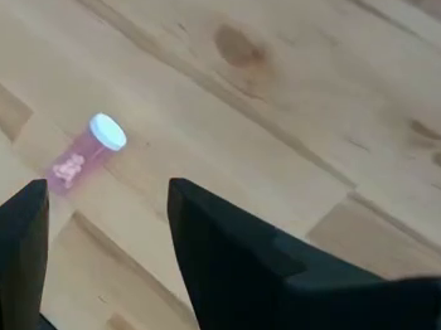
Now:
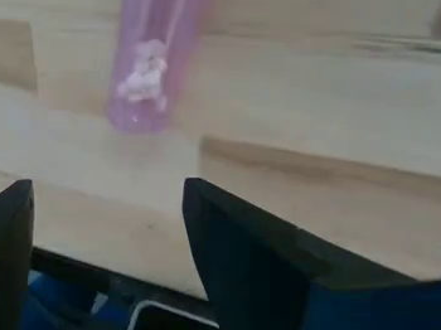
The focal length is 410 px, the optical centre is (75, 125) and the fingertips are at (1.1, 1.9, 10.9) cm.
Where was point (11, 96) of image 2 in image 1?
out of view
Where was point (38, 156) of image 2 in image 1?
out of view
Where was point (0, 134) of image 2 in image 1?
out of view
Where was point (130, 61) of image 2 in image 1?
[66, 158]
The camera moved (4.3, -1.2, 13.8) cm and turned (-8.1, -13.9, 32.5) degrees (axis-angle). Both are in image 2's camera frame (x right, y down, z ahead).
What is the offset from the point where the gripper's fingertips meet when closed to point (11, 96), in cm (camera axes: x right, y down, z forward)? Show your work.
Match in image 1: out of view, so can't triangulate
Depth ~ 18.0 cm
Right of the camera = (x - centre x) * depth / focal length = (11 - 75) * 18.0 / 410 = -2.8 cm
Down from the camera = (y - centre y) * depth / focal length = (96 - 125) * 18.0 / 410 = -1.3 cm
Offset = (right, down, depth) - fingertips = (-2.8, -1.3, 18.0) - (1.1, 1.9, 10.9) = (-3.9, -3.2, 7.1) cm
Would the fingertips close on that exact spot? no
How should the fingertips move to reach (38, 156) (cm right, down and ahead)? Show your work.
Match in image 1: out of view, so can't triangulate
Depth ~ 19.2 cm
Right of the camera = (x - centre x) * depth / focal length = (38 - 75) * 19.2 / 410 = -1.7 cm
Down from the camera = (y - centre y) * depth / focal length = (156 - 125) * 19.2 / 410 = 1.5 cm
Offset = (right, down, depth) - fingertips = (-1.7, 1.5, 19.2) - (1.1, 1.9, 10.9) = (-2.8, -0.4, 8.3) cm
Would the fingertips close on that exact spot? no
